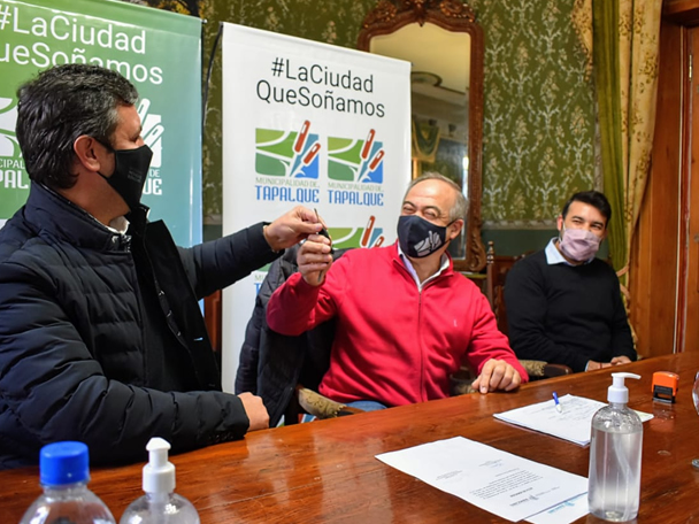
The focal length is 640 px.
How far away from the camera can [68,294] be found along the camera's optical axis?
48.6 inches

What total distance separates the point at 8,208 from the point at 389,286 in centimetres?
138

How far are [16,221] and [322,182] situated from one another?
1.81m

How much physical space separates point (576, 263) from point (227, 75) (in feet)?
5.70

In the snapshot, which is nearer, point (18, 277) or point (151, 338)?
point (18, 277)

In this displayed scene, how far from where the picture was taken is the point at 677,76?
399cm

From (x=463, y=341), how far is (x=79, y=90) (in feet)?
4.47

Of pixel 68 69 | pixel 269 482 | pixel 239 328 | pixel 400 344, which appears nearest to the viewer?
pixel 269 482

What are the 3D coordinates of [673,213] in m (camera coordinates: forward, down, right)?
(4.05, -0.31, 2.06)

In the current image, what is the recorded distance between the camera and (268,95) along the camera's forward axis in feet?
9.32

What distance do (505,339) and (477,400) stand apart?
51 cm

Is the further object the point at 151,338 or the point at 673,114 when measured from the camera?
the point at 673,114

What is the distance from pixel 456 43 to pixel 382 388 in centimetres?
342

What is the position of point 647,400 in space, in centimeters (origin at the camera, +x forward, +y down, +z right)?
(167, 36, 78)

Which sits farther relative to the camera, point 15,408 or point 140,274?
point 140,274

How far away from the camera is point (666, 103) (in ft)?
13.0

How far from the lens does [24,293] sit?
3.77 feet

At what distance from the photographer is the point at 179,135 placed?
8.71ft

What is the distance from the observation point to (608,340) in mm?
2776

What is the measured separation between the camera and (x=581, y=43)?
4.15 metres

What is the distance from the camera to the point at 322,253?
5.77 ft

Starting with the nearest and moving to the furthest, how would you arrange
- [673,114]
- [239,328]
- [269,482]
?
[269,482] → [239,328] → [673,114]

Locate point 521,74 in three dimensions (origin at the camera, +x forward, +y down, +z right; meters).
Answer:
(4.58, -1.36, 1.24)
